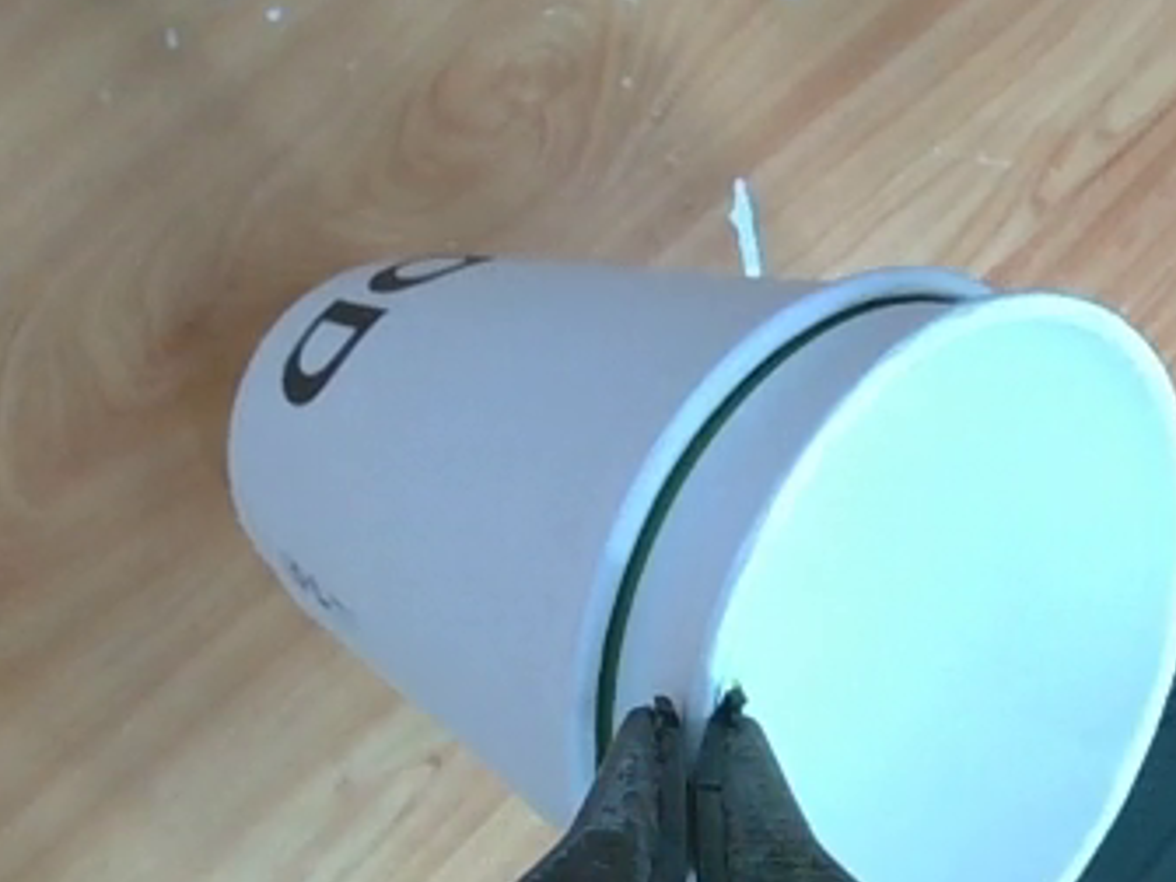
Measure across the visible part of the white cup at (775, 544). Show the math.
Actual span ≈ 14.3 cm
Opposite edges: (262, 352), (1166, 691)
Apparent span = √((1166 − 262)² + (691 − 352)²) = 965 px
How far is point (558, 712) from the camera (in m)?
0.160
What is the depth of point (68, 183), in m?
0.252
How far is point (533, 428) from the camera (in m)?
0.173
